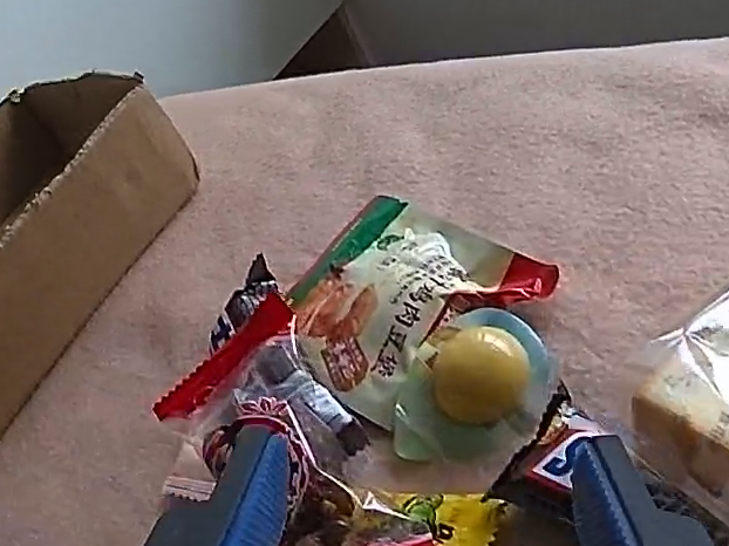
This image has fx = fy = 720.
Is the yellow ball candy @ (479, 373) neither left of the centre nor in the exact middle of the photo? yes
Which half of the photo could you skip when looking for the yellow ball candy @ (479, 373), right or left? left
